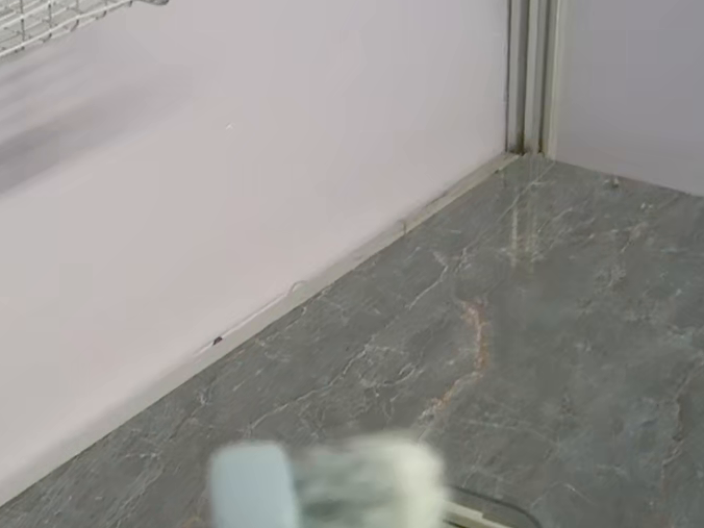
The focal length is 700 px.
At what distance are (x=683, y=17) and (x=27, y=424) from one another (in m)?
0.59

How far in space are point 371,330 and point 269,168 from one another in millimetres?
144

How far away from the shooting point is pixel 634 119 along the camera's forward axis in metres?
0.68

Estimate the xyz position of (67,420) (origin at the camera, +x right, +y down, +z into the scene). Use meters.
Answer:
(-0.206, 0.105, 0.471)

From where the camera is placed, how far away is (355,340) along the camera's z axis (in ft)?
1.72

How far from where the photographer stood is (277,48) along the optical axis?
21.15 inches

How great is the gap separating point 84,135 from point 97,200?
0.134 feet

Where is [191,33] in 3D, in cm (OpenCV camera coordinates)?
(-11.3, -14.5, 48.4)

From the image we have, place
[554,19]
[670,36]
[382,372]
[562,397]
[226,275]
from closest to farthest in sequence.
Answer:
[562,397], [382,372], [226,275], [670,36], [554,19]

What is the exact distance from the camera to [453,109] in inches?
27.53

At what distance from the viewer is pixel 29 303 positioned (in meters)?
0.44

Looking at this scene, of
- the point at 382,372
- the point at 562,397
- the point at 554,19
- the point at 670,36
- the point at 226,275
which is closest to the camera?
the point at 562,397

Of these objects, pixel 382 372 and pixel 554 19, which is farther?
pixel 554 19

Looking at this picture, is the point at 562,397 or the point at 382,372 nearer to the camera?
the point at 562,397

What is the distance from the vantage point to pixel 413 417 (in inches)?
17.76

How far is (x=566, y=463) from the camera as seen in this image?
41.3 cm

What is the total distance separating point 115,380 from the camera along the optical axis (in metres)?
0.50

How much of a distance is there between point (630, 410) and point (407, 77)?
32.8cm

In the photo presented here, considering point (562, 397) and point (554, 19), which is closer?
point (562, 397)

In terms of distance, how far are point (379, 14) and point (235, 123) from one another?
156 millimetres

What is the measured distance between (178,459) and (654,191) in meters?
0.45

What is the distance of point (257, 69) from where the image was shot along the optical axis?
0.53 metres

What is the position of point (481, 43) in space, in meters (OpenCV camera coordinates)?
(0.110, -0.186, 0.703)
